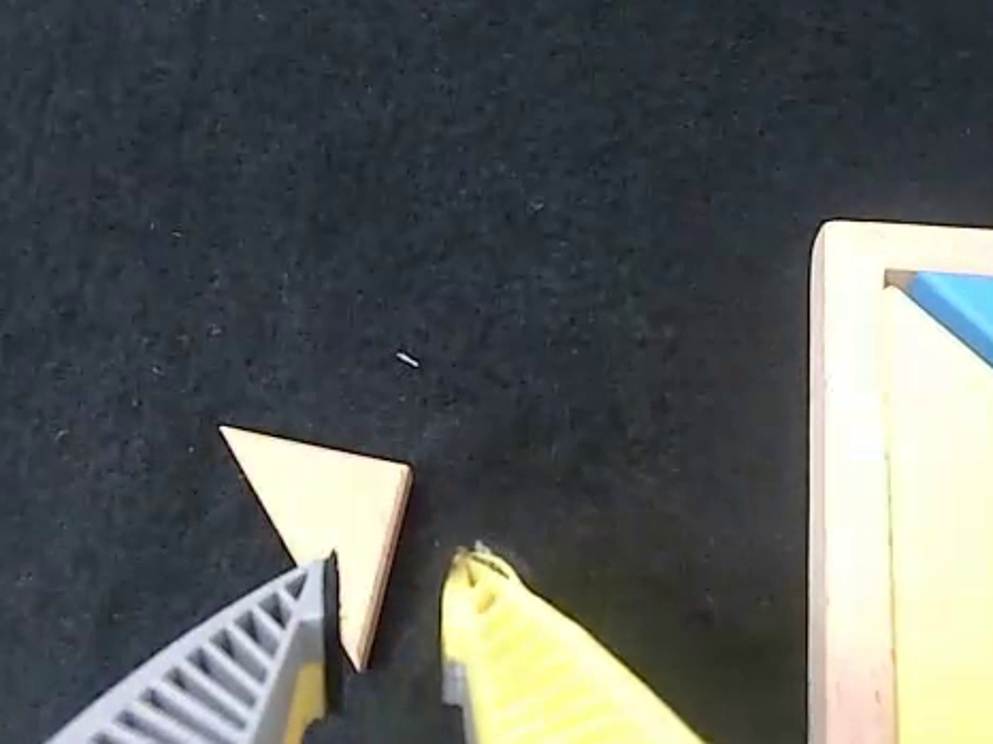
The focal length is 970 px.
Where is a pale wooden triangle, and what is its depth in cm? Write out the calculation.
Position in the image: (327, 508)
Endpoints: (289, 550), (413, 480)
Size in the image = √((413 − 289)² + (550 − 480)²) = 142 px
Actual size ≈ 2.4 cm
Depth = focal length × actual size / size in the image = 970 × 2.4 / 142 = 16.4 cm
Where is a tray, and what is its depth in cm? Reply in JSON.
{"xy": [842, 553], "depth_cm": 15.2}
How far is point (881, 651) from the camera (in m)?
0.146
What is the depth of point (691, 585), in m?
0.156
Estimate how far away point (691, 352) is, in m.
0.170
